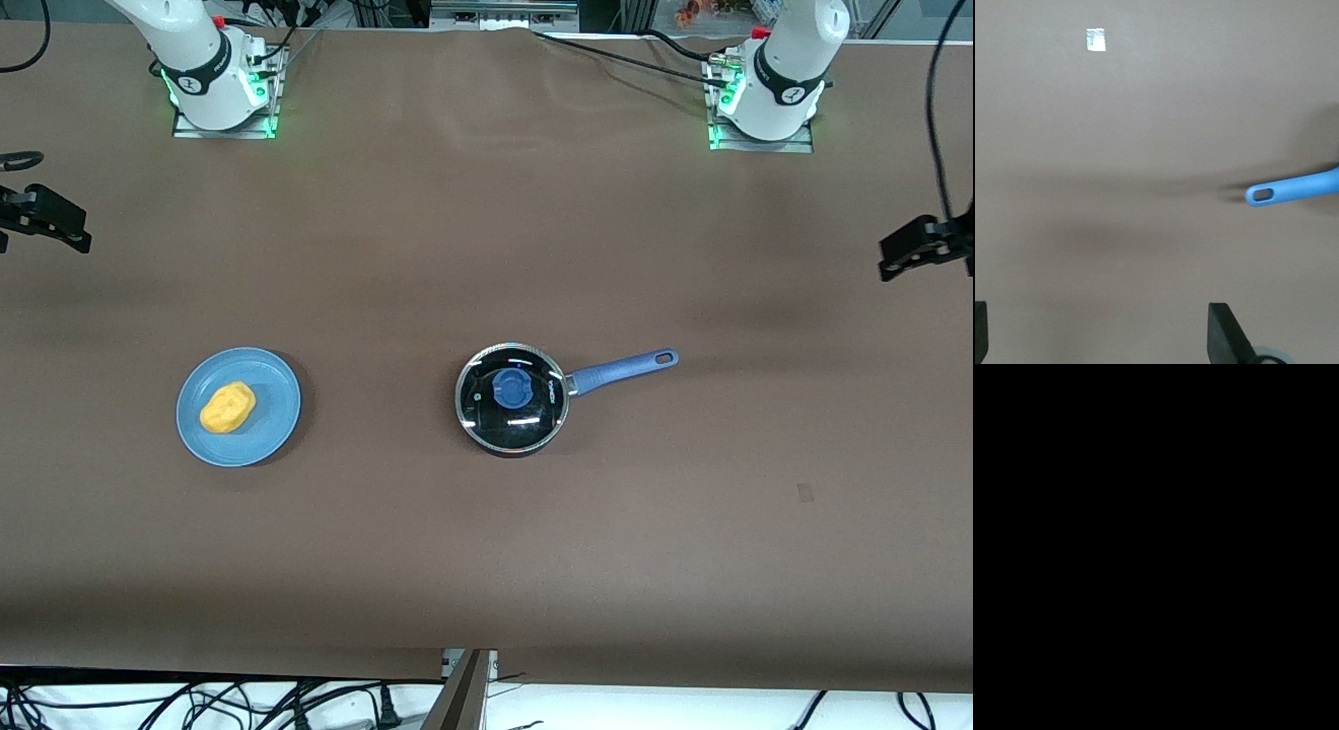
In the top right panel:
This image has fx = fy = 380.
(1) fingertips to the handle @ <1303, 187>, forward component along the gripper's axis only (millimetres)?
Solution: 317 mm ahead.
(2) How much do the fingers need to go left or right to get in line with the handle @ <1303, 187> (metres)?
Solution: 0.24 m to the right, more or less.
